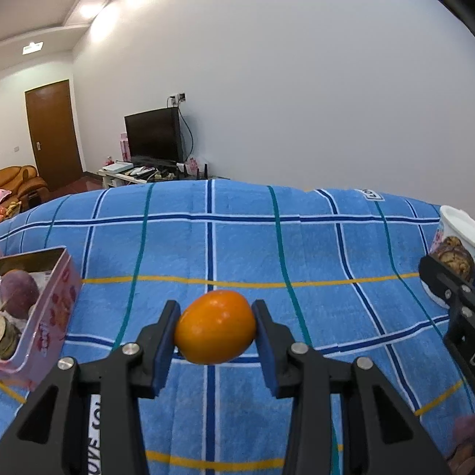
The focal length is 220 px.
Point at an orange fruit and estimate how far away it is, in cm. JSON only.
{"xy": [216, 329], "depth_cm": 9.1}
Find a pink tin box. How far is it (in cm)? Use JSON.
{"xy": [39, 347], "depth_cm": 12.5}
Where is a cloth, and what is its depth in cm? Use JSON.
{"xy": [342, 246], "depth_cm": 23.5}
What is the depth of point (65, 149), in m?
3.14
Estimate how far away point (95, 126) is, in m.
2.59
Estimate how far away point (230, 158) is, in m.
1.44
